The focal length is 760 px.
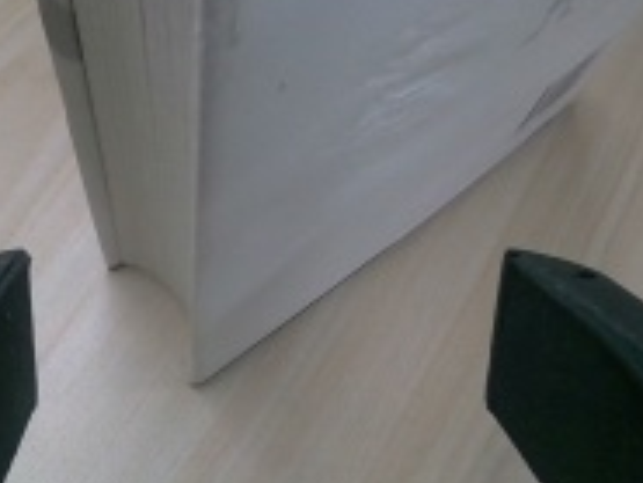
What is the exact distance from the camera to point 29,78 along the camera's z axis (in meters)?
0.222

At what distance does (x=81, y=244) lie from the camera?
20.2 centimetres

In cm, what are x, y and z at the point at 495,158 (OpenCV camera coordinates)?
(4.9, -2.4, 22.9)

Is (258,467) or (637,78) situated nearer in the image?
(258,467)

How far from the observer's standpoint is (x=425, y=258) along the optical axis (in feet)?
0.712

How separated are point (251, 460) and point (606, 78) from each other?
0.538 feet

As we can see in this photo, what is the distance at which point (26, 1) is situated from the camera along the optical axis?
0.233m

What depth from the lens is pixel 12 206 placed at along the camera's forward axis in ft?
0.666

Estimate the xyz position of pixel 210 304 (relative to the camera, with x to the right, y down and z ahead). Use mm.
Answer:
(-24, 13, 158)

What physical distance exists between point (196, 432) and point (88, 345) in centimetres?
3.6

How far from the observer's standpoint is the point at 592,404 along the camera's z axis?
0.076m

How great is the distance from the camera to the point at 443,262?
21.7 centimetres

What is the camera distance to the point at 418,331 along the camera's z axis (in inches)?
8.15

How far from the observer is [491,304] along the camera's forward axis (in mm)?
215

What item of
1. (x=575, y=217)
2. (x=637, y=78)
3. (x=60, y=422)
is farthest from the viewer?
(x=637, y=78)

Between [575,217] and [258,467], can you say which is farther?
[575,217]

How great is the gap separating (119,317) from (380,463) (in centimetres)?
7.6

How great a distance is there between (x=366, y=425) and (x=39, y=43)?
0.151m

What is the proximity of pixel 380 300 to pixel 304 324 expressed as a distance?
0.022m

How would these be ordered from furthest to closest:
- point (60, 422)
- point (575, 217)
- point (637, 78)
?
point (637, 78)
point (575, 217)
point (60, 422)

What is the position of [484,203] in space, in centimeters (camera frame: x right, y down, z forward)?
(4.6, -1.1, 22.8)

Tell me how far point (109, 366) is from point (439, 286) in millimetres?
92
